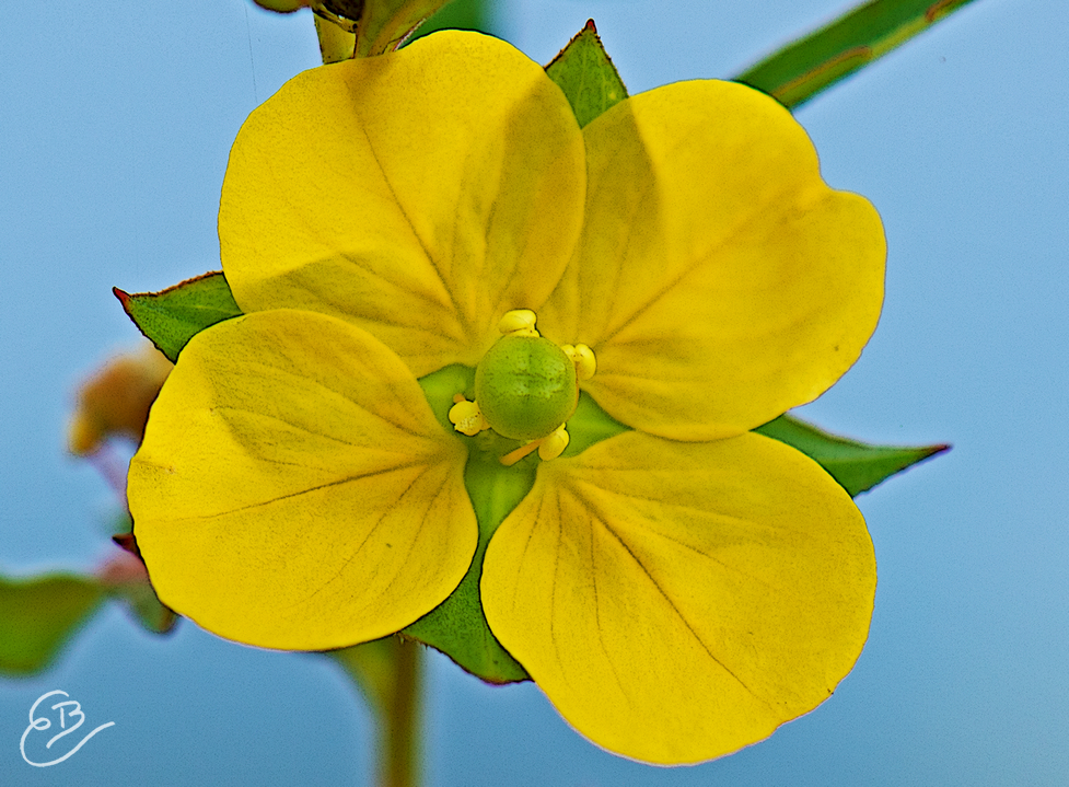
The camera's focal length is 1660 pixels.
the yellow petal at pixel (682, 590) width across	1 cm
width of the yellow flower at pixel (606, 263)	2 cm
